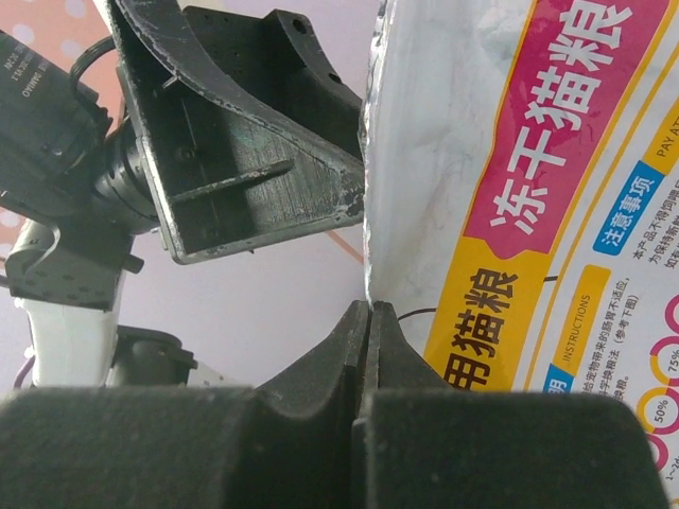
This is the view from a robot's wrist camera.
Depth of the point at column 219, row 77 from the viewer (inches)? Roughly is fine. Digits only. 6
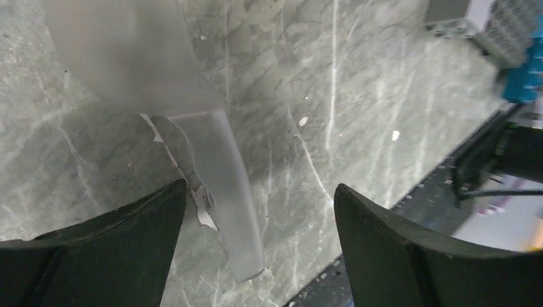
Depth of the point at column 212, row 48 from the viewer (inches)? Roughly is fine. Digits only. 6
